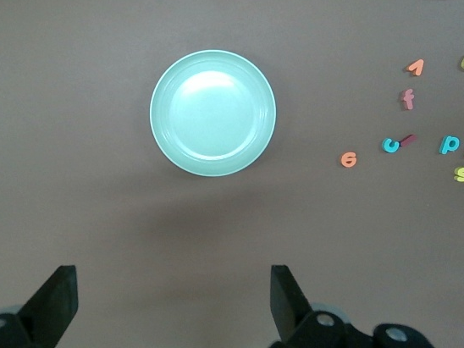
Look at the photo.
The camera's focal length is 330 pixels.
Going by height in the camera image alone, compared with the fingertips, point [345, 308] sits lower.
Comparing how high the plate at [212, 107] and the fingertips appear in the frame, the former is higher.
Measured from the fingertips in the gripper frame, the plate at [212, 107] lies 3.7 cm to the right, 9.6 cm up and 37.4 cm forward.
